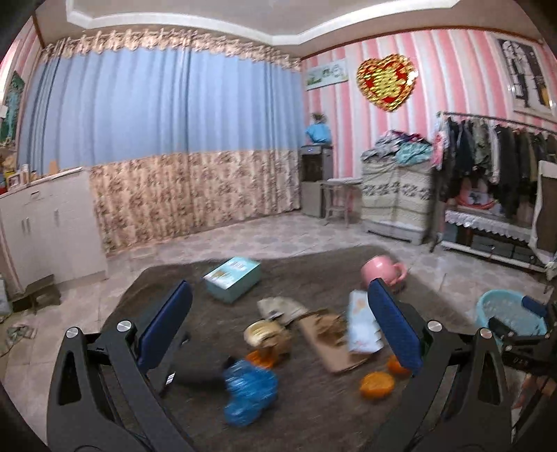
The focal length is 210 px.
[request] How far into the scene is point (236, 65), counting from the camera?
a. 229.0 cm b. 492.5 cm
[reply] a
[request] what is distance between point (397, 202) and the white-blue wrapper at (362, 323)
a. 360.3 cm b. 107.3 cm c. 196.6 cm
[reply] c
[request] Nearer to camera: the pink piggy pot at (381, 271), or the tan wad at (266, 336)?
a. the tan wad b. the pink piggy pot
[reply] a
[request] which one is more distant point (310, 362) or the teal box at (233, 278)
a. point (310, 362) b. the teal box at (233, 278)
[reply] b
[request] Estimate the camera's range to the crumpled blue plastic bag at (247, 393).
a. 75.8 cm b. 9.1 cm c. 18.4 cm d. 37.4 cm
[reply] c
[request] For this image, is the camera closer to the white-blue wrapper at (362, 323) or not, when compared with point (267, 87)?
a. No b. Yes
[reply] b
